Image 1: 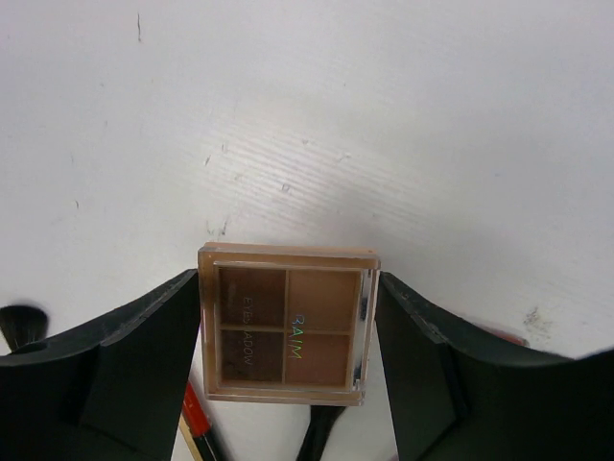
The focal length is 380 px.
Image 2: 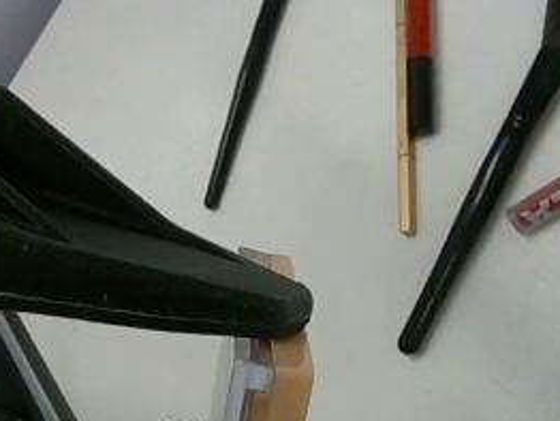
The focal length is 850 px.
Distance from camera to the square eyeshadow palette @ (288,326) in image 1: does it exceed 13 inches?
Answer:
no
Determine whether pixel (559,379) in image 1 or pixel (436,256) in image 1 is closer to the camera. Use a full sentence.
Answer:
Between pixel (559,379) in image 1 and pixel (436,256) in image 1, the lens is nearest to pixel (559,379) in image 1.
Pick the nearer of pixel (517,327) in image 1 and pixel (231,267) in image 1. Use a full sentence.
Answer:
Comparing pixel (517,327) in image 1 with pixel (231,267) in image 1, the nearer to the camera is pixel (231,267) in image 1.
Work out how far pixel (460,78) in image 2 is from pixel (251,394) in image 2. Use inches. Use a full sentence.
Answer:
The straight-line distance between pixel (460,78) in image 2 and pixel (251,394) in image 2 is 13.3 inches.
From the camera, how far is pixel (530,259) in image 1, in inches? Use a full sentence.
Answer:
The scene depth at pixel (530,259) in image 1 is 8.4 inches.
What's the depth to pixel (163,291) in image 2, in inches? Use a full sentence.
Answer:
Pixel (163,291) in image 2 sits 4.4 inches from the camera.
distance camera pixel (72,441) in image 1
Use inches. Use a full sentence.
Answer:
The image puts pixel (72,441) in image 1 at a depth of 2.7 inches.
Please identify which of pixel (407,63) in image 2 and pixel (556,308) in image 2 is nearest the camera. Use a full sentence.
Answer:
Of pixel (407,63) in image 2 and pixel (556,308) in image 2, nearest the camera position is pixel (556,308) in image 2.
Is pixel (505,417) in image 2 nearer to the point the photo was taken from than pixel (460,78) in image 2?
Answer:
yes
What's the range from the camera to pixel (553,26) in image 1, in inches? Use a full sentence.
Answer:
From where the picture was taken, pixel (553,26) in image 1 is about 8.1 inches away.
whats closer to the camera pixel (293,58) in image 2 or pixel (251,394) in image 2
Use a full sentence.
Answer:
Of pixel (293,58) in image 2 and pixel (251,394) in image 2, the one in front from the camera's view is pixel (251,394) in image 2.
